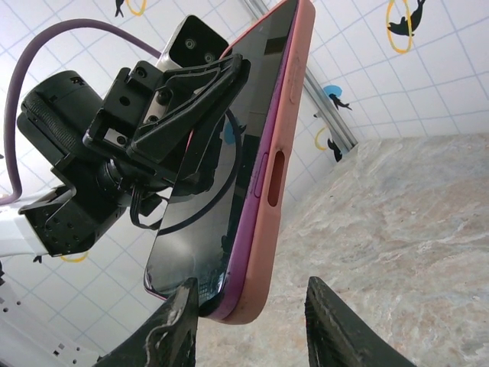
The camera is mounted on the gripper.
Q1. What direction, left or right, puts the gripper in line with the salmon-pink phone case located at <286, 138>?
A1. right

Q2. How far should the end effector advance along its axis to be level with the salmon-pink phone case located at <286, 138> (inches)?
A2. 1.5 in

